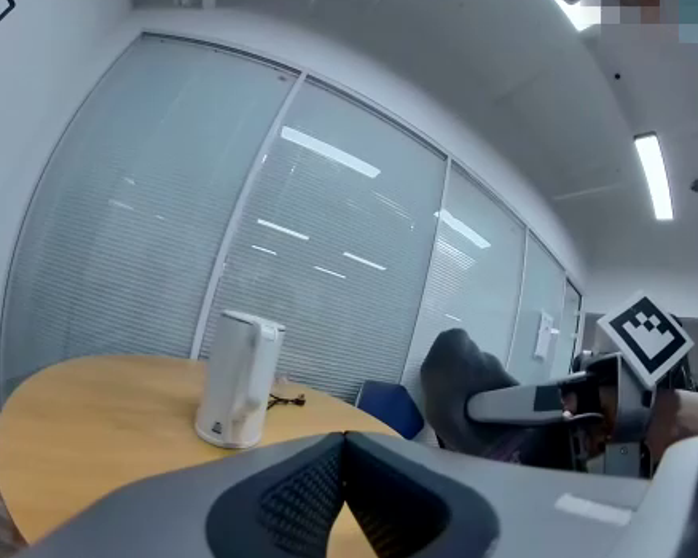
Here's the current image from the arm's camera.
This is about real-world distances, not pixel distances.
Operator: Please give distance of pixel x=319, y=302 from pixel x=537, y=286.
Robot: 221.6 centimetres
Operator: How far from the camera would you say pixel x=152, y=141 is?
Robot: 91.8 centimetres
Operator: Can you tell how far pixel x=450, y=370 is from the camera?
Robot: 19.8 centimetres
